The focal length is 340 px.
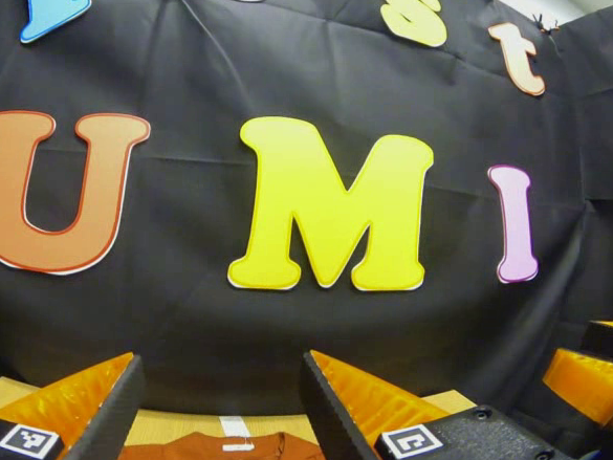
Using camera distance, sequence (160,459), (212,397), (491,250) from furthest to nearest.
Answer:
(491,250) → (212,397) → (160,459)

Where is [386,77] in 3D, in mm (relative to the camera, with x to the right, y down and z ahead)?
(193, -373, 656)

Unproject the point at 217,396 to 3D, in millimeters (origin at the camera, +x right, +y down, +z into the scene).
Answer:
(-148, 355, 539)

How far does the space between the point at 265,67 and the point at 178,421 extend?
2.569 feet

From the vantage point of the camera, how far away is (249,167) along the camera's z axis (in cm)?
54.7

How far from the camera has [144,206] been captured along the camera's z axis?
1.621ft

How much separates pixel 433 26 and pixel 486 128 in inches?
13.73

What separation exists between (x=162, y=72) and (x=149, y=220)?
0.314 meters

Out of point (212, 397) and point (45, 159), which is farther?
point (212, 397)

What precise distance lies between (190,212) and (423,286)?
472 mm

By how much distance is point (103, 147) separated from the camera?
473 mm

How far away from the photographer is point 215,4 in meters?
0.536

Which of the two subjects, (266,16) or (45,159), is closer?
(45,159)

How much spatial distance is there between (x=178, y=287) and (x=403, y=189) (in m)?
0.458

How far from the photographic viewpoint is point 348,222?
58.7 centimetres

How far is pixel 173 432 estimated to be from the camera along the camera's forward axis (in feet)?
1.551

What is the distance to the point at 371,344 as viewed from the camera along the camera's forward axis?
0.620 metres

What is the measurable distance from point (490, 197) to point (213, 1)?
0.768 metres

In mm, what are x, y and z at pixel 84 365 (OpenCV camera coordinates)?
(-380, 285, 457)

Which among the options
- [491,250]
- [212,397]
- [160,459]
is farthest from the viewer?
[491,250]

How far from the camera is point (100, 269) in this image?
46.6cm

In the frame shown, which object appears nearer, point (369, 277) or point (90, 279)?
point (90, 279)

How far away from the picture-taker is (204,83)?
1.737ft
